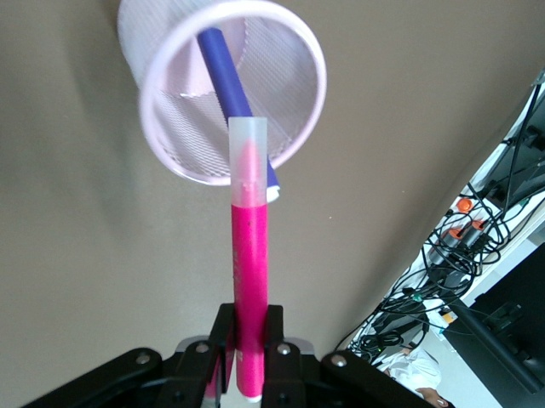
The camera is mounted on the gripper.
**Point (499, 394) is how far from the camera, in centimeters?**
~96.3 cm

**What's the depth of point (364, 209) in this frame, in centimeters?**
~47.7 cm

**Let me check the distance from point (499, 394) to point (121, 79). (Unit: centimeters)**
~124.7 cm

**Quick one: point (157, 104) or point (426, 218), which is farther out from the camera?**
Point (426, 218)

**Farther one, point (369, 175) or point (121, 79)?**
Point (369, 175)

